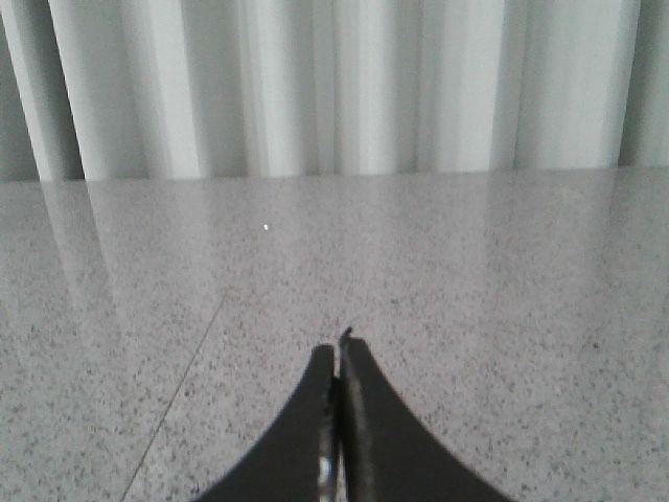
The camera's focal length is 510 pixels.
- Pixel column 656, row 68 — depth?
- Approximately 66.2 centimeters.
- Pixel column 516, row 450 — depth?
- Approximately 23.1 centimeters.
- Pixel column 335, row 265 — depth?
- Approximately 42.1 centimeters.
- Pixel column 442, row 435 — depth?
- Approximately 24.1 centimeters.
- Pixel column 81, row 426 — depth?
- Approximately 25.6 centimeters.
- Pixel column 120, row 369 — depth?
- Approximately 29.8 centimeters.
